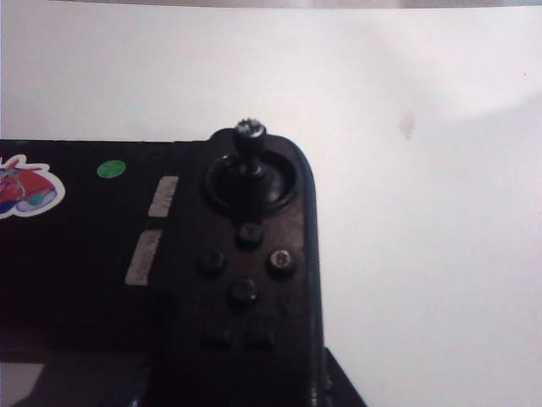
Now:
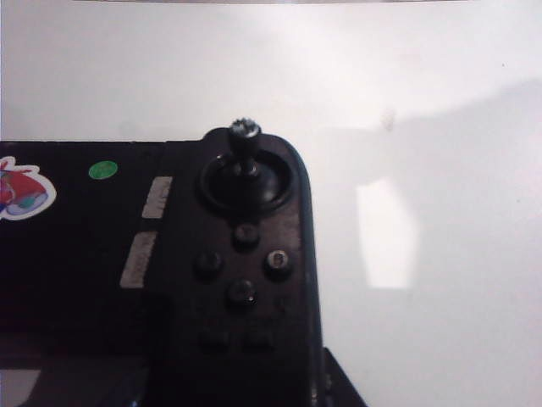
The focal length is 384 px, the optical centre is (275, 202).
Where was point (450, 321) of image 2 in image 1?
[458, 328]
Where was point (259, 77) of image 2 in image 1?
[272, 81]
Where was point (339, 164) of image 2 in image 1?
[348, 167]
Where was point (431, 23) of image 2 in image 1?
[447, 30]
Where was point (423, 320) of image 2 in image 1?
[429, 326]
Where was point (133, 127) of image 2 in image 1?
[146, 126]
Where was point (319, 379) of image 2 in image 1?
on the gripper
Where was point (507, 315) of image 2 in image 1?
[519, 323]
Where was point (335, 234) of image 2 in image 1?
[342, 235]
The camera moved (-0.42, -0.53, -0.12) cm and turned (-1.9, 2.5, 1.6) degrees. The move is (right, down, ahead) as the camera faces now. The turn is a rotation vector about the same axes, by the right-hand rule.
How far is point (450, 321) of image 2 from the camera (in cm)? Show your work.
In image 1: (458, 328)
Lens distortion: small
Without the rotation = (458, 328) rotated by (1.9, -2.5, -1.6) degrees = (439, 307)
Disparity in y = 307 - 321 = -14 px
Pixels from centre = 307 - 202 = 105 px
Depth = (focal length * move down - pixels from centre * move ahead) / disparity = (384 * (-0.53) - 105 * (-0.12)) / (-14) = (-203.52 - (-12.6)) / (-14) = -190.92 / (-14) = 13.6 cm
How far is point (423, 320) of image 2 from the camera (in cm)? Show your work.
In image 1: (429, 326)
Lens distortion: small
Without the rotation = (429, 326) rotated by (1.9, -2.5, -1.6) degrees = (412, 306)
Disparity in y = 306 - 320 = -14 px
Pixels from centre = 306 - 202 = 104 px
Depth = (focal length * move down - pixels from centre * move ahead) / disparity = (384 * (-0.53) - 104 * (-0.12)) / (-14) = (-203.52 - (-12.48)) / (-14) = -191.04 / (-14) = 13.6 cm
